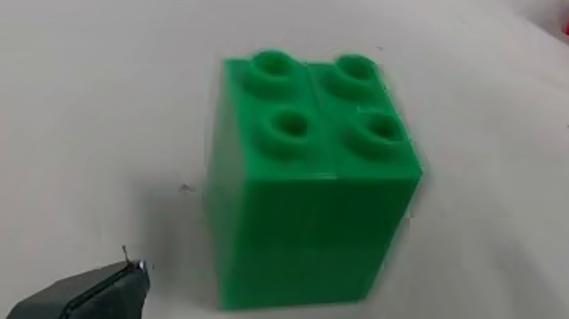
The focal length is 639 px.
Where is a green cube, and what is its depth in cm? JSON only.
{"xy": [310, 180], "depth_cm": 10.3}
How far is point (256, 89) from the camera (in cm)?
11.3
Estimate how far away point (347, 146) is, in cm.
10.9
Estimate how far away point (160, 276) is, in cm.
12.6
